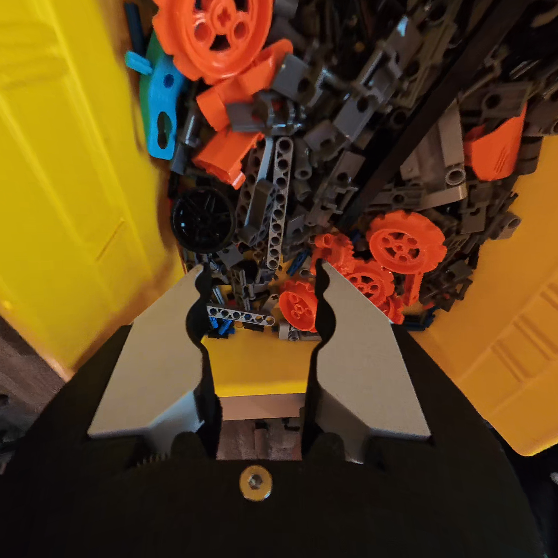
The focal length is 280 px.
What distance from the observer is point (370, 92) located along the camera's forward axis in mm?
101

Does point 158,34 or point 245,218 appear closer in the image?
point 158,34

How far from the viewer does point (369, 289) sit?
17.6cm

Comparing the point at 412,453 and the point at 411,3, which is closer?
the point at 412,453

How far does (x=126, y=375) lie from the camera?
0.07 metres

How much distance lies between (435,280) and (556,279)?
0.188ft

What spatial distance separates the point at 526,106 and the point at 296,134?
0.10 m

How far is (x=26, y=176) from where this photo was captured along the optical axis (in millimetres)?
61

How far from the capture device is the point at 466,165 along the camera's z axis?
0.14 meters

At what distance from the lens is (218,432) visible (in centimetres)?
18.4

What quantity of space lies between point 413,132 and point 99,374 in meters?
0.14

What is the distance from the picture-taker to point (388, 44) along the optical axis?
0.322 ft

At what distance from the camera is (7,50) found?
0.187ft

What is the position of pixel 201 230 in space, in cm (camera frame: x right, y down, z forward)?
(-3.7, -2.3, 13.1)

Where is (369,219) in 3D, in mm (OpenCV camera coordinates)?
(49, -32, 158)

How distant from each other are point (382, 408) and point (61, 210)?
3.78 inches

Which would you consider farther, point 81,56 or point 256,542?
point 81,56
